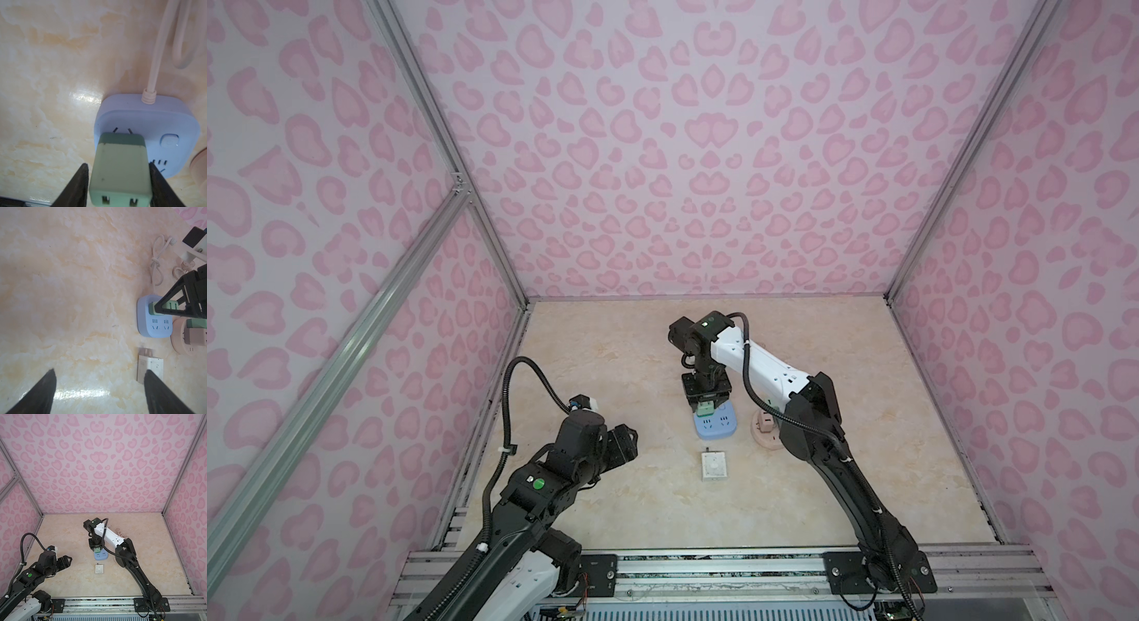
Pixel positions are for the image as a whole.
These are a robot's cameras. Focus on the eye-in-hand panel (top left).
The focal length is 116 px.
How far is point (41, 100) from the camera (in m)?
0.132
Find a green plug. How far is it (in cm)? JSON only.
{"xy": [120, 164], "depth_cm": 8.2}
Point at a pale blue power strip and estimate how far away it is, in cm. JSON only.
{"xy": [149, 122], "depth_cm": 9.9}
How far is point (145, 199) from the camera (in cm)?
7.1
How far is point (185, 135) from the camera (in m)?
0.104
